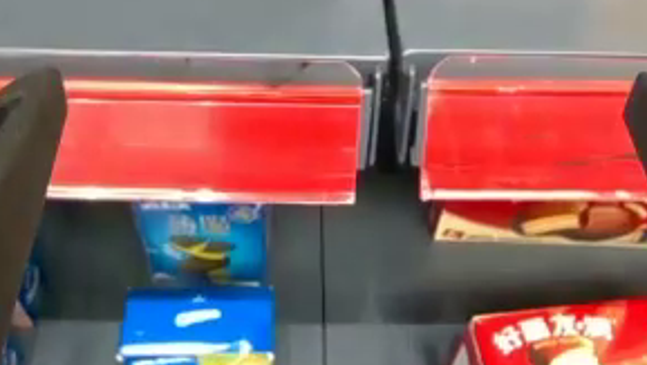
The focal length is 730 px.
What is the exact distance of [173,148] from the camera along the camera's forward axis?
22.8 centimetres

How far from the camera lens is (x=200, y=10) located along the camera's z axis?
0.23 meters

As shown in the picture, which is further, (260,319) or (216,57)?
(260,319)

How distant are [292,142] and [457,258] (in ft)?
1.43

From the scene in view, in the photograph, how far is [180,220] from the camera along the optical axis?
1.768 ft

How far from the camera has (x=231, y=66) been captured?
221 mm

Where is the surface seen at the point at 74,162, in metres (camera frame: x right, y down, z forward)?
(-0.078, -0.007, 0.227)

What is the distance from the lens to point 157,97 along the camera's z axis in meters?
0.22

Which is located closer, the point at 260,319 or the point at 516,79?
the point at 516,79

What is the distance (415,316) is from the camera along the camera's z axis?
61.1 centimetres

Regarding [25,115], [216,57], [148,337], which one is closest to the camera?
[25,115]

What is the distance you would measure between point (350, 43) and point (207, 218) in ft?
1.07

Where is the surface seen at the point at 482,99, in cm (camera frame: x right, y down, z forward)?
(4.8, -2.6, 22.3)

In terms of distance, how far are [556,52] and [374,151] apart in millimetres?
65

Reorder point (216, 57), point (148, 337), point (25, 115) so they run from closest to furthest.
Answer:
point (25, 115)
point (216, 57)
point (148, 337)

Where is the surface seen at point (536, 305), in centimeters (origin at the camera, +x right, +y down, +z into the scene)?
(17.5, 10.0, 61.9)

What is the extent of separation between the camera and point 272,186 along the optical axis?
23.6cm

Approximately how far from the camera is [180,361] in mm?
468

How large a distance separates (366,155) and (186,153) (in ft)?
0.19

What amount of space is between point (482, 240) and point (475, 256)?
0.055 feet

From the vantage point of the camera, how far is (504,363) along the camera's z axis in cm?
48.6

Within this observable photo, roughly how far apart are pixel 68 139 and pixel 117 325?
0.39 m
